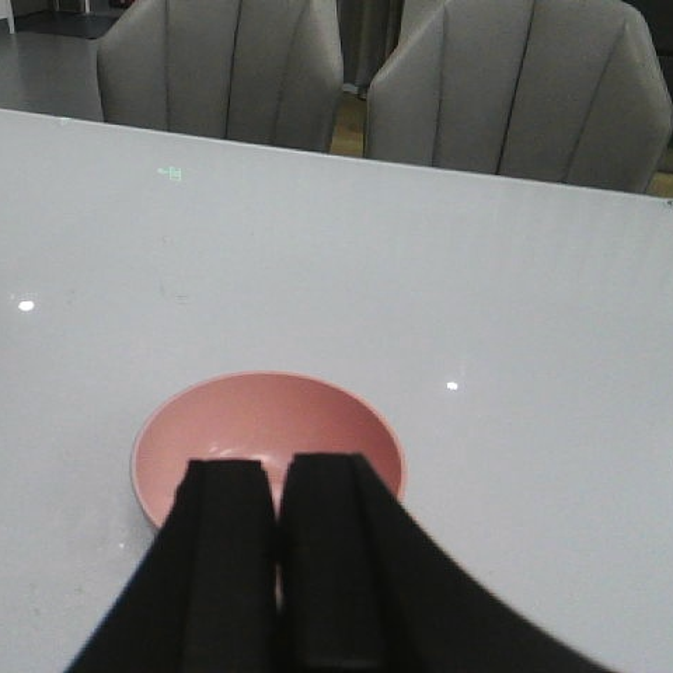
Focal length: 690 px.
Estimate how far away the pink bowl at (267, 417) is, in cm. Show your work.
Physical size: about 13.5 cm
Edge pixels: (134, 458), (387, 425)
Size in pixels = sqrt((387 - 134)^2 + (458 - 425)^2) = 255 px
Depth = focal length * physical size / size in pixels = 690 * 13.5 / 255 = 36.5 cm
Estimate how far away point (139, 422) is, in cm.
44.8
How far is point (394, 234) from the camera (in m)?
0.701
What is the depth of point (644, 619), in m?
0.342
